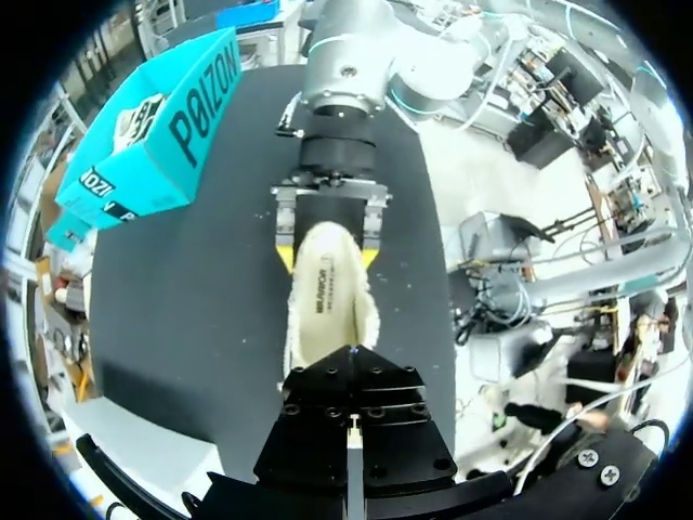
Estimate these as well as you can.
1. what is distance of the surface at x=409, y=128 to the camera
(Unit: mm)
400 mm
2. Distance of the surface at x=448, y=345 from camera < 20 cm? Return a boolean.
False
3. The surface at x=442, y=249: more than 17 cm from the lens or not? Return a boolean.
True
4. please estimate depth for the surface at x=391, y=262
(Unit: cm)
32.1 cm
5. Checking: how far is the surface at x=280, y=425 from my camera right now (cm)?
5.9 cm
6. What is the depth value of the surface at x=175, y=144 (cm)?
21.4 cm
